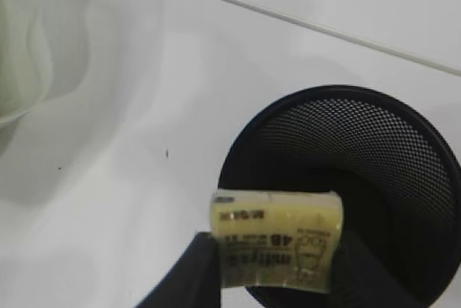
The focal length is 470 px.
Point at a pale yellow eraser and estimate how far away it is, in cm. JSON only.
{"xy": [278, 237], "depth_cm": 11.3}
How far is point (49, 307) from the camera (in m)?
0.245
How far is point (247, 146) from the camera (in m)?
0.170
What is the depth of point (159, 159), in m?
0.270
